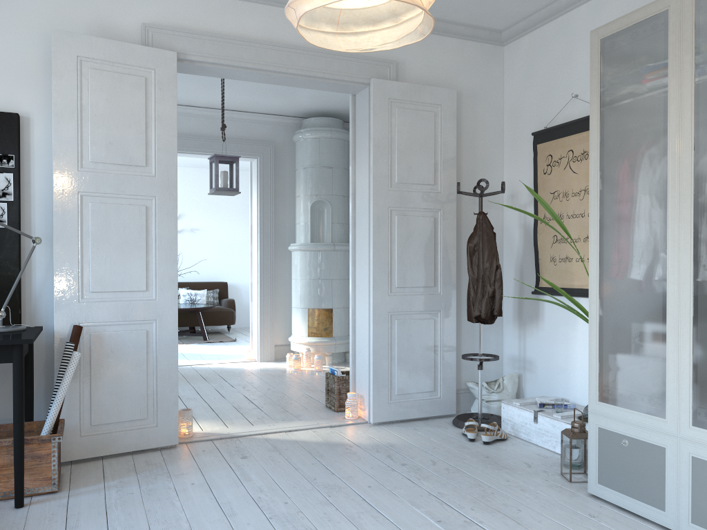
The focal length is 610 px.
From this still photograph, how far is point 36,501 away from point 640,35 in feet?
18.6

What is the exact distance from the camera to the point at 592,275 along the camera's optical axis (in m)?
2.85

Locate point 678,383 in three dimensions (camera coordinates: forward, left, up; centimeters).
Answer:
(244, -129, -43)

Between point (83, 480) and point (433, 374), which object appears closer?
point (83, 480)

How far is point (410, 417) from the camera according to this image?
426cm

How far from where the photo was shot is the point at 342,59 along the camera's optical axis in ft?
13.4

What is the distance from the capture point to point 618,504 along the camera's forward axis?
8.92 feet

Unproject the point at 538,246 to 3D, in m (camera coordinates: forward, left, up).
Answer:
(4.25, -1.28, 0.21)

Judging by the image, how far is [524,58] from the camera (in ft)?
14.5

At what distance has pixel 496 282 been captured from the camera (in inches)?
158

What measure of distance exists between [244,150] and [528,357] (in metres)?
4.03

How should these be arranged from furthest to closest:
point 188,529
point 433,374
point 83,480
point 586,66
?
point 433,374
point 586,66
point 83,480
point 188,529

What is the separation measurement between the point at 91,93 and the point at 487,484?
2.94 meters

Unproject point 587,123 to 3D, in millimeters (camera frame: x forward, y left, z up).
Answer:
(3820, -1458, 956)

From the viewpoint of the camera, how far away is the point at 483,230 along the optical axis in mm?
4066

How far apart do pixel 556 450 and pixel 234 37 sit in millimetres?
3141

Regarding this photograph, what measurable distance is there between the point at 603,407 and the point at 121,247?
2.65 meters

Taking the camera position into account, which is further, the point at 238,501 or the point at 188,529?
the point at 238,501

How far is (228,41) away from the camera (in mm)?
3772

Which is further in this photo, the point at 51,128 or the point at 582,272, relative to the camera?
the point at 582,272

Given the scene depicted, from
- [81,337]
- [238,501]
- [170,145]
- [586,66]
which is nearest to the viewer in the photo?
[238,501]

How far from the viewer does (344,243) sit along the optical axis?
6740mm

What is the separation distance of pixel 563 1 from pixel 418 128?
121 cm
